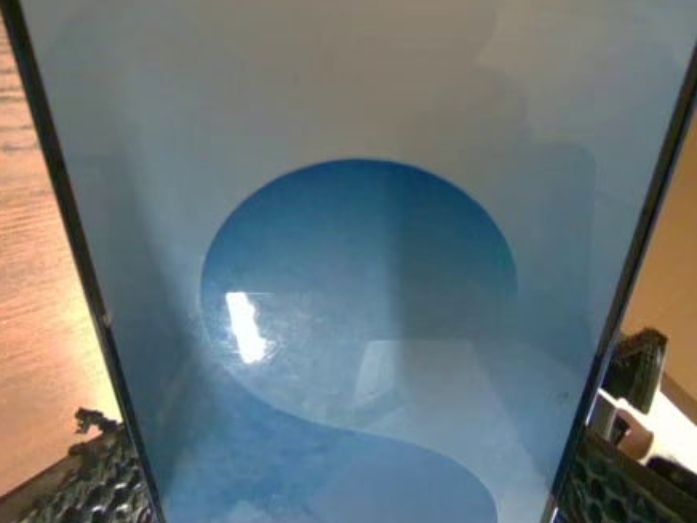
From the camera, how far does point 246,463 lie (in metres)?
0.087

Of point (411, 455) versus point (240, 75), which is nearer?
point (240, 75)

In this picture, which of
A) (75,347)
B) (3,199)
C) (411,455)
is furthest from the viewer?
(75,347)

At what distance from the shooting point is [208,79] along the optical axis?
2.56 inches

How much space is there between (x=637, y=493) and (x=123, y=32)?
3.60 inches

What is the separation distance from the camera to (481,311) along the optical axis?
0.077 m

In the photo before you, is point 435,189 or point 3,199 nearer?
point 435,189

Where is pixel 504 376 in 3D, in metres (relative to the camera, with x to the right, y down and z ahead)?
(0.025, 0.018, 0.081)

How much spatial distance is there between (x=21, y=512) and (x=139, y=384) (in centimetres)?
2.2

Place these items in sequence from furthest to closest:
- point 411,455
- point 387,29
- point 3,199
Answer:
point 3,199
point 411,455
point 387,29

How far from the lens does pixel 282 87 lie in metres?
0.066

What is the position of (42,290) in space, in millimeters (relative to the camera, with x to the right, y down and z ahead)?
(-119, 11, 204)

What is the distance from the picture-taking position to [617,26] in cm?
6.0

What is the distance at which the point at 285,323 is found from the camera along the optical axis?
0.250 feet

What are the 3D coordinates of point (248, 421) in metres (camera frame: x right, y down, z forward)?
(-0.016, 0.026, 0.083)

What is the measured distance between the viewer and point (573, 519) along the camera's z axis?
8.6 cm

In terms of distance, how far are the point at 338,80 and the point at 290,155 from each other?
0.011m

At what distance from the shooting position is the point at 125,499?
0.080 metres

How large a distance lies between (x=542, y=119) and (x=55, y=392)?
0.859ft

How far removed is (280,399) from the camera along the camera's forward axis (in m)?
0.081

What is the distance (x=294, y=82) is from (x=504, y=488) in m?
0.075

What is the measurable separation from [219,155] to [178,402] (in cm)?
3.9
